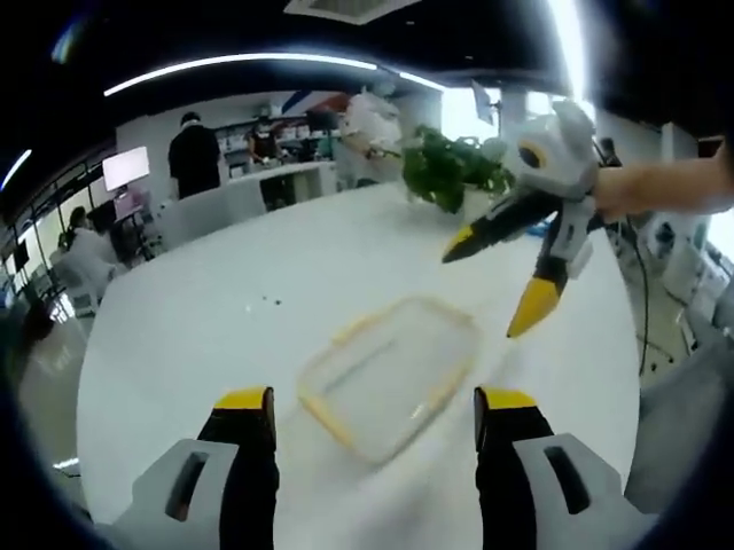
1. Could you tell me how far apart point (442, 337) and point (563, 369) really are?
0.190 m
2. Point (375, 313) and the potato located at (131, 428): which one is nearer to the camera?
I don't see the potato anywhere in the frame.
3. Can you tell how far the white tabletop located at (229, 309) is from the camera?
0.382 m
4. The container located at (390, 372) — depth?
0.276 m
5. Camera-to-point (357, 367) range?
0.286 m
